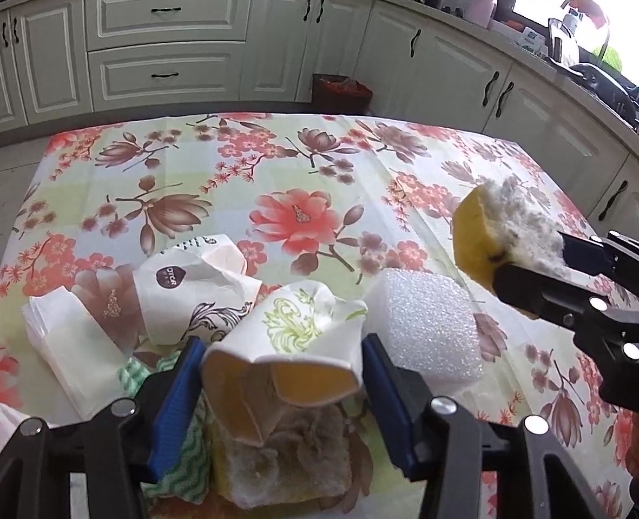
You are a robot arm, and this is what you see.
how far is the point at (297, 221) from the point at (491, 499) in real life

10.3 inches

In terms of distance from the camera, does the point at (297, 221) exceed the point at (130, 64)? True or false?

false

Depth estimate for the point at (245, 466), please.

5.0 inches

